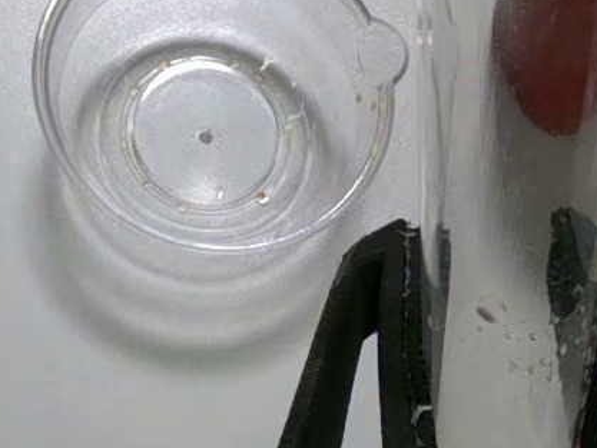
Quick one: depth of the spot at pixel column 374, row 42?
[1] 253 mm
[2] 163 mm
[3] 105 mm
1
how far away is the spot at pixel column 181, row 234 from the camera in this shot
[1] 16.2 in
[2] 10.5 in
2
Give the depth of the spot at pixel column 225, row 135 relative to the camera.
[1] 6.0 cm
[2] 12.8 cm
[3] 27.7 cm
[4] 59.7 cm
3
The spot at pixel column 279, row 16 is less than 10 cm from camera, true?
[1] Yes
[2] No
2
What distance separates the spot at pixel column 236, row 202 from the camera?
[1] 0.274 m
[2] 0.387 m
1
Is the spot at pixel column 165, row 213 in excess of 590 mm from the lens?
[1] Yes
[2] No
2
